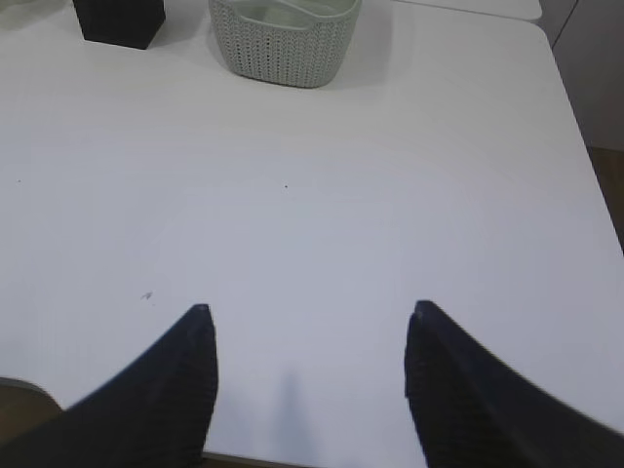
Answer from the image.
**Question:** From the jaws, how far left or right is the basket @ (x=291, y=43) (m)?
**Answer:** Left: 0.010 m

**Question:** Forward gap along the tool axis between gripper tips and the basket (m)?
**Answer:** Around 0.396 m

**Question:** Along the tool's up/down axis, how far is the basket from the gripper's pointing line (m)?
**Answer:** Up: 0.032 m

